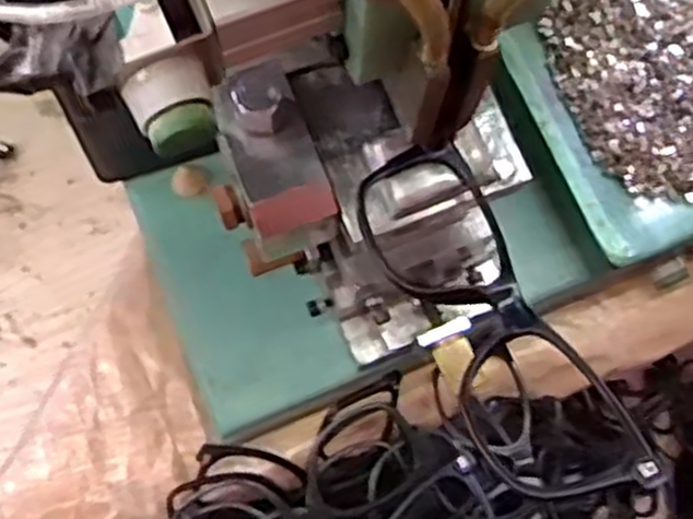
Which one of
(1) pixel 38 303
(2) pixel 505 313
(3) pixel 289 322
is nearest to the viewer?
(2) pixel 505 313

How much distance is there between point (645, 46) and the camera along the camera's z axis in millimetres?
456

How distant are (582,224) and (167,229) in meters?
0.21

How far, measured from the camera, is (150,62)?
0.766 feet

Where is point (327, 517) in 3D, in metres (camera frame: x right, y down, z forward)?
(-0.009, 0.128, 0.428)

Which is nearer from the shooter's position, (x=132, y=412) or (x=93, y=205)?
(x=132, y=412)

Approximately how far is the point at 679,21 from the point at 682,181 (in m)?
0.09

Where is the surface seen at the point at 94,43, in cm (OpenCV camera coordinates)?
(-6.9, -5.9, 23.5)

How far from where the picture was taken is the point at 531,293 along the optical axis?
45.2 cm

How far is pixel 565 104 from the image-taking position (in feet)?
1.49

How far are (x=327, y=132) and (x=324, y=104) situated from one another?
1.1 cm

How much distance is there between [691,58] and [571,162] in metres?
0.09

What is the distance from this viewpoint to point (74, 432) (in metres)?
0.45

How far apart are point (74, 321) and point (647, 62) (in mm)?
343

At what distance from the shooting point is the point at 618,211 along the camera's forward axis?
440mm

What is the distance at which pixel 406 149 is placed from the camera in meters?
0.31

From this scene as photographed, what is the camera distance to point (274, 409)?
16.97 inches

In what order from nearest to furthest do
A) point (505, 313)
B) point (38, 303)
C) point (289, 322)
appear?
1. point (505, 313)
2. point (289, 322)
3. point (38, 303)

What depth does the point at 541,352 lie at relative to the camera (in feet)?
1.59

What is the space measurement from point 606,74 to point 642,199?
68mm

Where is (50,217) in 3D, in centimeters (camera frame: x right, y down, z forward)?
(-17.4, -2.4, 50.6)

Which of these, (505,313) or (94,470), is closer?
(505,313)

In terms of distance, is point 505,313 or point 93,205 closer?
point 505,313
